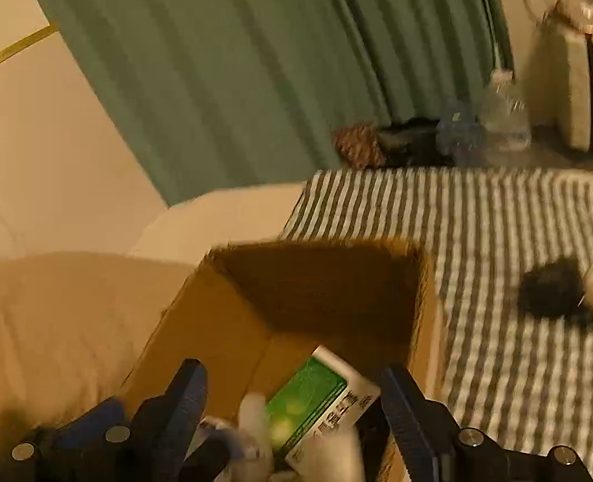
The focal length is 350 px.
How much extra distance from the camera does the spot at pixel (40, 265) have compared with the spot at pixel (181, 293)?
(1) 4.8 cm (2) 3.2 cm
1
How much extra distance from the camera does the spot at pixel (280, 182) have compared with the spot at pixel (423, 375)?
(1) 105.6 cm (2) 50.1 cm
1
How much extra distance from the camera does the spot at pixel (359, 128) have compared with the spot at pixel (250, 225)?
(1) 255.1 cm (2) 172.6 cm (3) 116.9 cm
3
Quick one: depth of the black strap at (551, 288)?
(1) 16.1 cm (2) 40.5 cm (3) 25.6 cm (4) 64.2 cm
3
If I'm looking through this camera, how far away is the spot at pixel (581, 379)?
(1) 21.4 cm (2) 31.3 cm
1
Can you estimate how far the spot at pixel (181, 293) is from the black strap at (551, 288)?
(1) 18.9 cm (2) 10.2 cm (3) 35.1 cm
3
